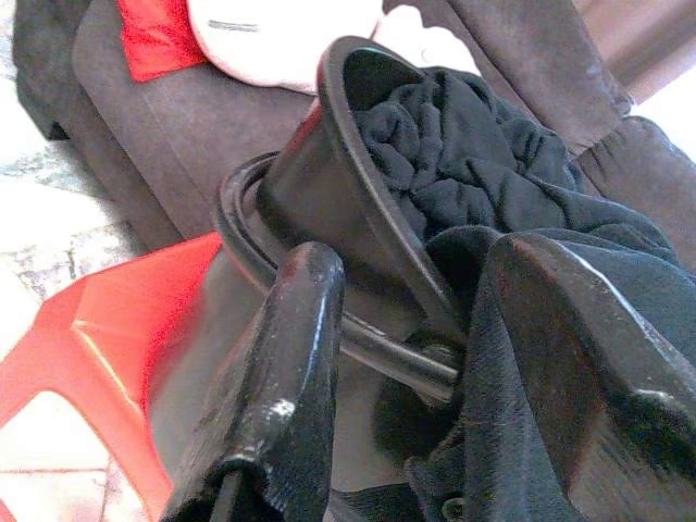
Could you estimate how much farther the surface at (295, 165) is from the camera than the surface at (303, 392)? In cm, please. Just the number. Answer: 16.1
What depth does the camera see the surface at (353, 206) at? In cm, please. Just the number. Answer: 18.9
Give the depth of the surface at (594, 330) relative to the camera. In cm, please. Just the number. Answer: 6.4
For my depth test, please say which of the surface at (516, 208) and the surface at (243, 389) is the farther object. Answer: surface at (516, 208)
